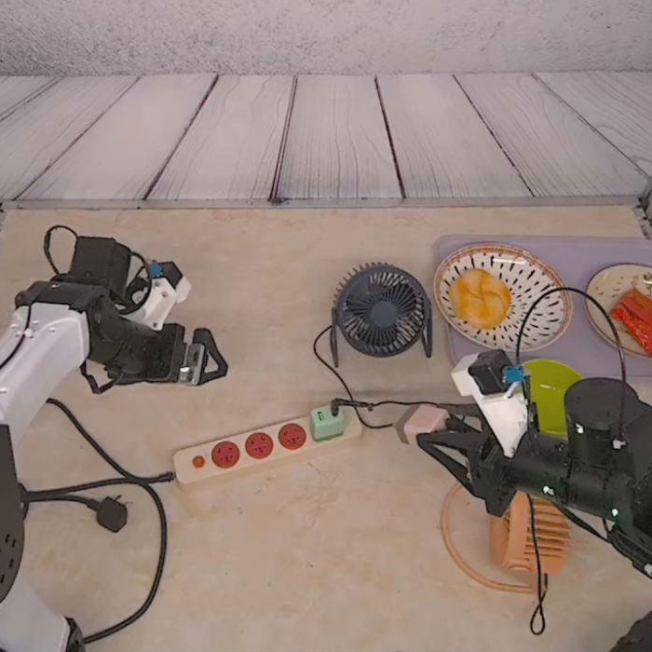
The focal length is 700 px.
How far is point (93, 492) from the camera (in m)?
0.905
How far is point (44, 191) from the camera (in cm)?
126.1
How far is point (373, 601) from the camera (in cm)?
81.7
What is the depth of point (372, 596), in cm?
82.0
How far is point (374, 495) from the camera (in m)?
0.901
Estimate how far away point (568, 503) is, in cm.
61.7
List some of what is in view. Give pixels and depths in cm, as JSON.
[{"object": "dark grey desk fan", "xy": [389, 291], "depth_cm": 97.0}, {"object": "lilac plastic tray", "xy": [581, 259], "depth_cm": 112.0}, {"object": "knotted bread roll", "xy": [481, 299], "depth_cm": 104.9}, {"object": "red snack packet", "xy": [635, 315], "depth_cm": 104.5}]
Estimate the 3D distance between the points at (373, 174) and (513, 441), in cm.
66.9
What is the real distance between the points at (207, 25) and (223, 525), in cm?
68.5
